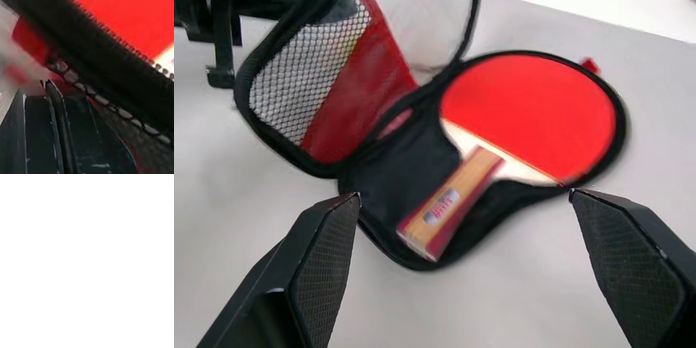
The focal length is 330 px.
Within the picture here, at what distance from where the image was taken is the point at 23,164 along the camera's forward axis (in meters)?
0.062

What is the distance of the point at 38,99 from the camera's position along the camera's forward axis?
3.05 inches

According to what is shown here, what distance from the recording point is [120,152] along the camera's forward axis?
7.2cm

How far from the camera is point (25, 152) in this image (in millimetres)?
64

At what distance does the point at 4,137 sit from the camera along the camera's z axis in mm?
74

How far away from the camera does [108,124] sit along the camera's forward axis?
77 mm

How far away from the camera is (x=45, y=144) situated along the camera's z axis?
0.218 feet

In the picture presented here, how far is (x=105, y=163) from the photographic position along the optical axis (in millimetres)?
67

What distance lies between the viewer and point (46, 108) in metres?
0.076
